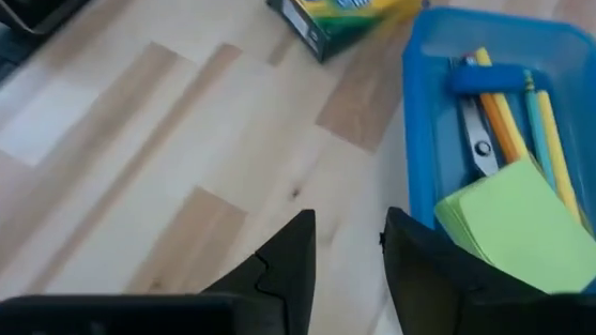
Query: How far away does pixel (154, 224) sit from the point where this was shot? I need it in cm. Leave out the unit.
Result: 20.4
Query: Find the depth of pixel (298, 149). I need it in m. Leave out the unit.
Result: 0.227
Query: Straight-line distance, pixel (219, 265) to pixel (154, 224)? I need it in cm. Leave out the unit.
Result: 4.5
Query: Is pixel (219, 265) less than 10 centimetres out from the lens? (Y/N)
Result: N
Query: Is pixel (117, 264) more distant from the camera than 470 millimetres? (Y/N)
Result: N
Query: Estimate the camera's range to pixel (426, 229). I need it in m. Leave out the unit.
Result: 0.088
